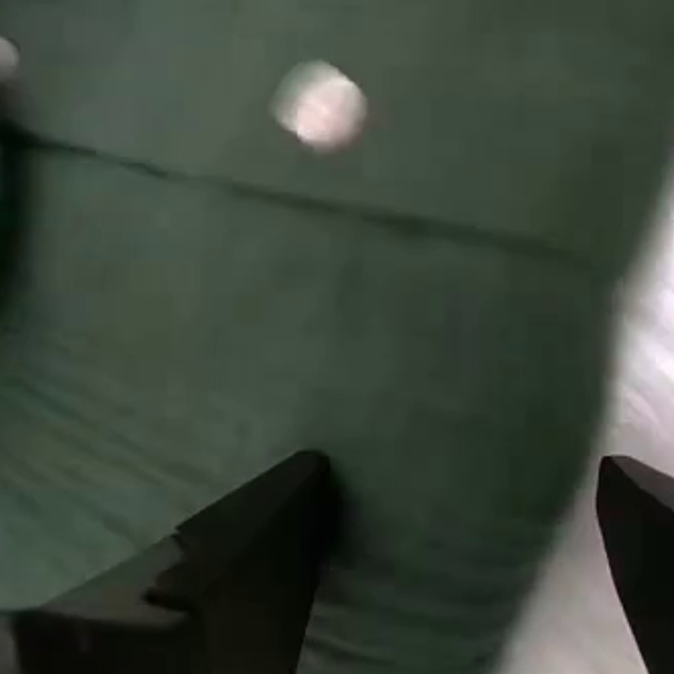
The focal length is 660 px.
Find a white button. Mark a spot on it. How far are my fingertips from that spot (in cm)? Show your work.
Where the fingertips would meet: at (462, 482), depth ≈ 10.9 cm
White button: at (320, 104), depth ≈ 11.8 cm
Ahead = object depth - fingertip depth = 11.8 - 10.9 = 0.9 cm
Right of the fingertips ≈ -2.4 cm
Down from the fingertips ≈ -6.6 cm
Straight-line distance = sqrt(ahead^2 + right^2 + down^2) = sqrt(0.9^2 + (-2.4)^2 + (-6.6)^2) = 7.1 cm
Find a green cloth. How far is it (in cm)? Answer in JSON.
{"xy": [261, 298], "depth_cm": 12.0}
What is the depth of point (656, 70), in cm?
11.0
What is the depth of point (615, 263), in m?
0.111
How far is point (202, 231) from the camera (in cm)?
12.4
